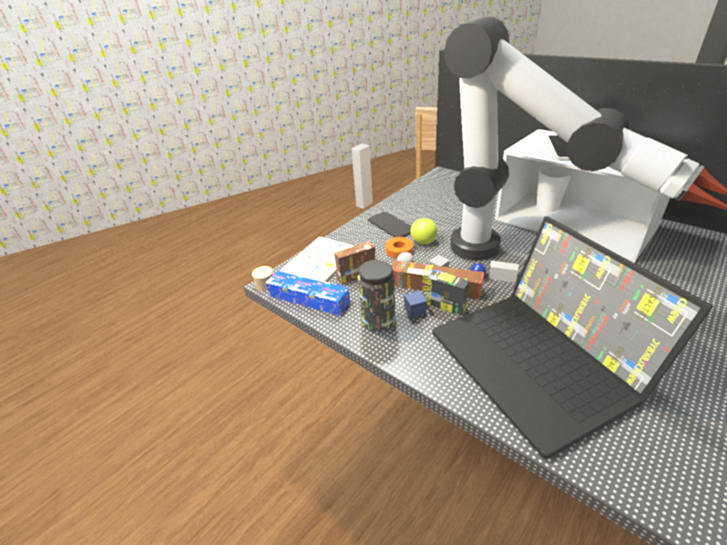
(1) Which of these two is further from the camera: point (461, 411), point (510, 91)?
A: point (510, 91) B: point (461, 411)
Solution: A
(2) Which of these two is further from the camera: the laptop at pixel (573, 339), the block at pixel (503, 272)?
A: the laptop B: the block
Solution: B
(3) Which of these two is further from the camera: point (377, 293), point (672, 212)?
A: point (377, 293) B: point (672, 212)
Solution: B
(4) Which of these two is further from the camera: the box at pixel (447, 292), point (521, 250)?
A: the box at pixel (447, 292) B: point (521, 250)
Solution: B
